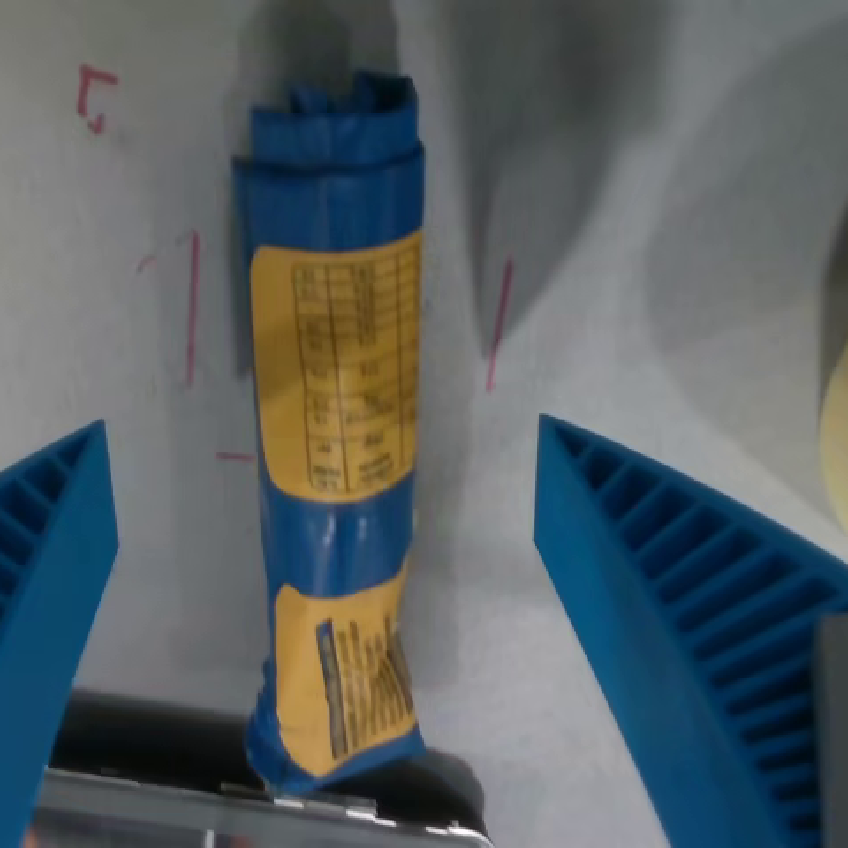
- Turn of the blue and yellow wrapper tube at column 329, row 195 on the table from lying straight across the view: 90 degrees
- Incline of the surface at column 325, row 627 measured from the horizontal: 9 degrees
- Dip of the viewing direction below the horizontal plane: 66 degrees
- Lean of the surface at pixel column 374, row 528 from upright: 64 degrees
